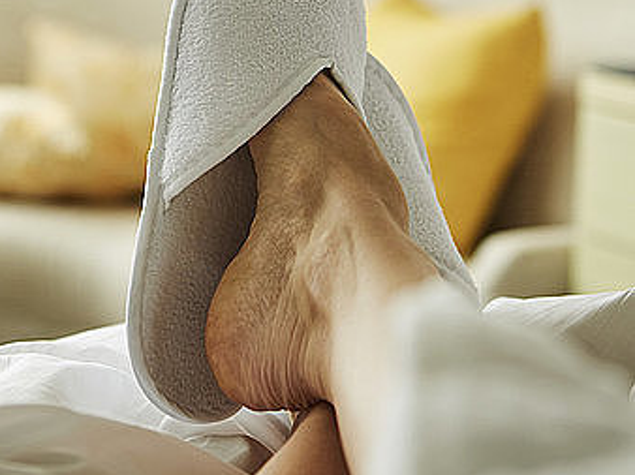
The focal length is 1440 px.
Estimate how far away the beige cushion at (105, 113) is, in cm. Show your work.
Edges: (94, 35), (94, 196)
Real size ≈ 26.4 cm
Size in pixels = 196 − 35 = 161 px
Depth = focal length × real size ÷ size in pixels = 1440 × 26.4 ÷ 161 = 236.1 cm
